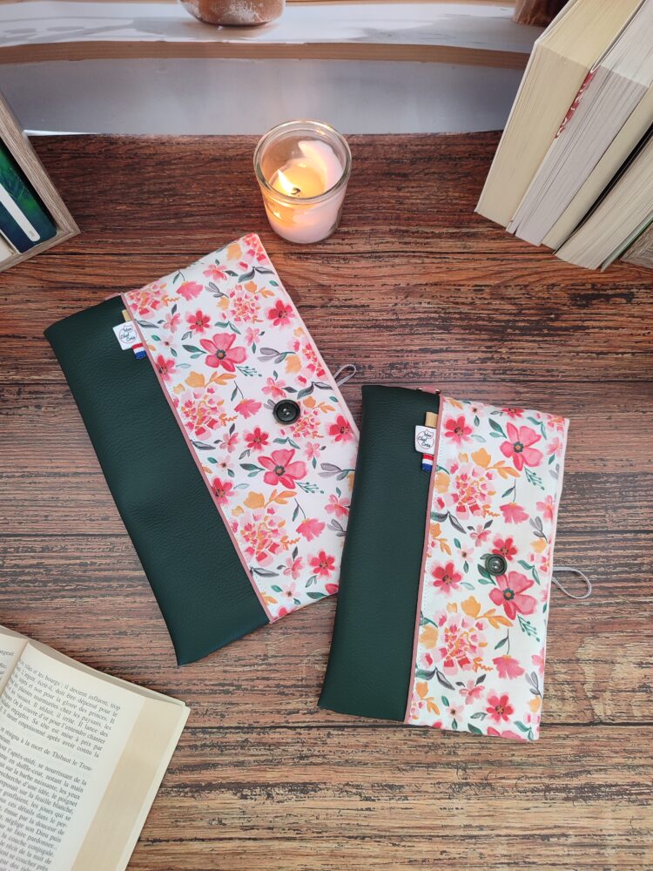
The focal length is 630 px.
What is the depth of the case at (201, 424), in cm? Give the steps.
Edges: (153, 281), (297, 611)
Physical size ≈ 28.2 cm
Apparent size = √((297 − 153)² + (611 − 281)²) = 360 px
Depth = focal length × physical size ÷ apparent size = 630 × 28.2 ÷ 360 = 49.4 cm
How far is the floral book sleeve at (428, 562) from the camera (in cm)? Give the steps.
Edges: (473, 401), (428, 727)
Physical size ≈ 24.5 cm
Apparent size = √((473 − 428)² + (727 − 401)²) = 329 px
Depth = focal length × physical size ÷ apparent size = 630 × 24.5 ÷ 329 = 46.9 cm
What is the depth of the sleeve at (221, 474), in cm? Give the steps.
Edges: (159, 279), (294, 612)
Physical size ≈ 28.1 cm
Apparent size = √((294 − 159)² + (612 − 279)²) = 359 px
Depth = focal length × physical size ÷ apparent size = 630 × 28.1 ÷ 359 = 49.3 cm
